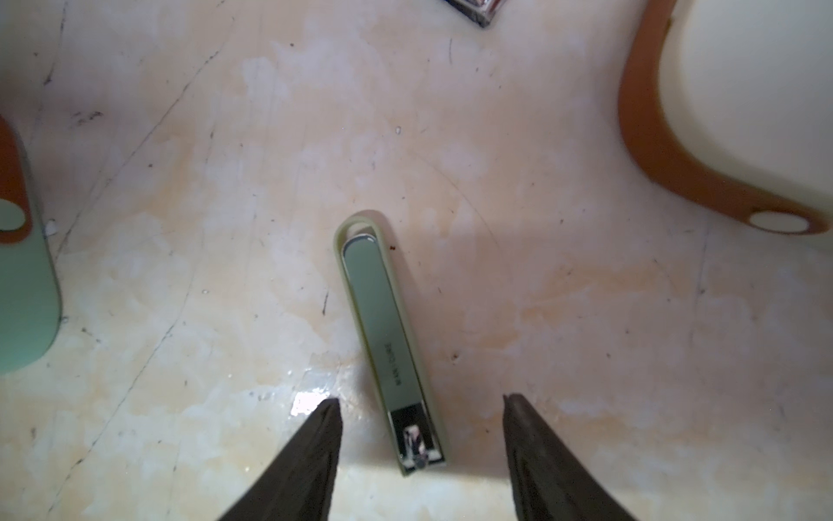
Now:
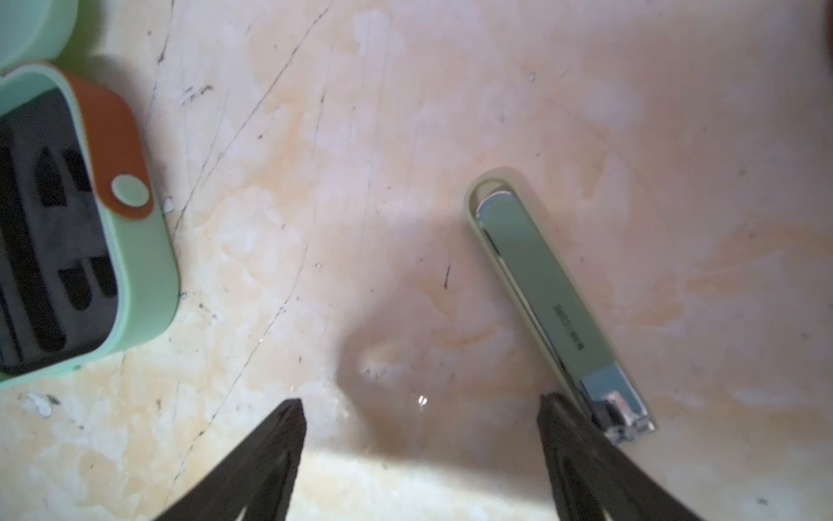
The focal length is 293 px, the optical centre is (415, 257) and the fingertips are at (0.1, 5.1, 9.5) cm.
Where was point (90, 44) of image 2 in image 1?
out of view
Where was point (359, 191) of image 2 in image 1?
[245, 223]
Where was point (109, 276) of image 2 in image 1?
out of view
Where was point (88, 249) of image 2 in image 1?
out of view
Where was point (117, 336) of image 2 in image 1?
out of view
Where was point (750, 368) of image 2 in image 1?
[570, 383]
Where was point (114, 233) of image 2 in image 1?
out of view
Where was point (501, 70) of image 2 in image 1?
[373, 122]
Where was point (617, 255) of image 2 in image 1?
[467, 287]
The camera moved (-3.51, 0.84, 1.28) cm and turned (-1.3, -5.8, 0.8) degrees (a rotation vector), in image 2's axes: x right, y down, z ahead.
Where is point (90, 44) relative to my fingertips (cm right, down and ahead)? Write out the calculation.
Match in image 1: out of view, so can't triangulate
Depth by eye: about 13.0 cm
Right of the camera: about -14.5 cm
Down from the camera: about -8.8 cm
Offset = (right, down, depth) - fingertips = (-14.5, -8.8, 13.0) - (0.1, 5.1, 9.5) = (-14.6, -13.9, 3.5) cm
Between the fingers? no
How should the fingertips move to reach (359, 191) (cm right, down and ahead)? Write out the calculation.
Match in image 1: (245, 223)
Lens distortion: small
With the camera's turn undone = (245, 223) rotated by (1.3, 5.8, -0.8) degrees = (282, 220)
Disparity in x = 282 - 359 = -77 px
Pixels from centre = 282 - 415 = -133 px
Depth = (focal length * move right - pixels from centre * move ahead) / disparity = (293 * (-3.51) - (-133) * 1.28) / (-77) = (-1028.43 - (-170.24)) / (-77) = -858.19 / (-77) = 11.1 cm
Right of the camera = (x - centre x) * depth / focal length = (359 - 415) * 11.1 / 293 = -2.1 cm
Down from the camera = (y - centre y) * depth / focal length = (191 - 257) * 11.1 / 293 = -2.5 cm
Offset = (right, down, depth) - fingertips = (-2.1, -2.5, 11.1) - (0.1, 5.1, 9.5) = (-2.2, -7.6, 1.6) cm
Between the fingers? no
